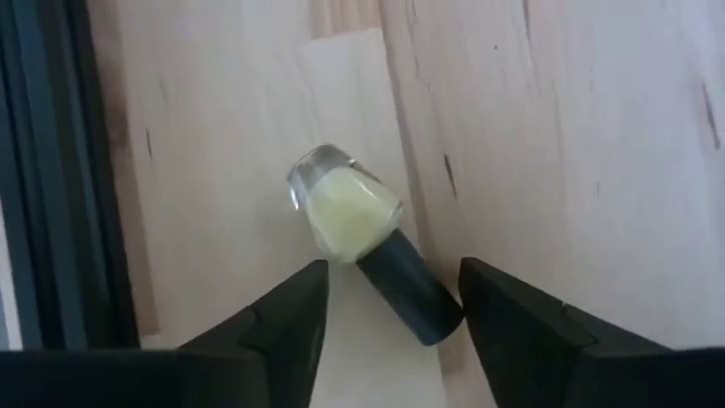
**Question:** If the camera were pointing due north, would the dark frame rail at pixel (45,170) be east or west of the pale yellow nail polish bottle at pixel (344,210)?
A) east
B) west
**Answer:** B)

**Question:** An arrow drawn on the photo from the dark frame rail at pixel (45,170) to the pale yellow nail polish bottle at pixel (344,210) points which way horizontally, left or right?
A) left
B) right
**Answer:** B)

